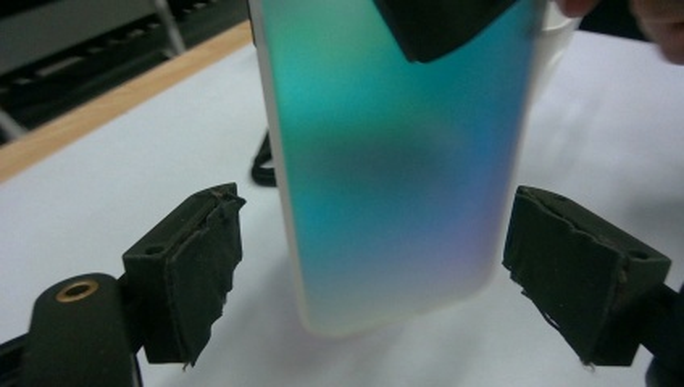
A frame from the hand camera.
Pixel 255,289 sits 22 cm from the camera.
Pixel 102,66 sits 175 cm from the camera.
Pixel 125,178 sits 30 cm from the camera.
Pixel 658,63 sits 37 cm from the camera.
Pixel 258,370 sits 19 cm from the camera.
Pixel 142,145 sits 33 cm from the camera.
